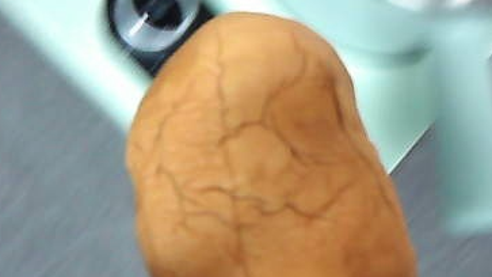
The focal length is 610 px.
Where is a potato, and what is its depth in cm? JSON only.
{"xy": [275, 245], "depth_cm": 10.4}
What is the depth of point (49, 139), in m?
0.334
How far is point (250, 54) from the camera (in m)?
0.114
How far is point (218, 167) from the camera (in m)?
0.109
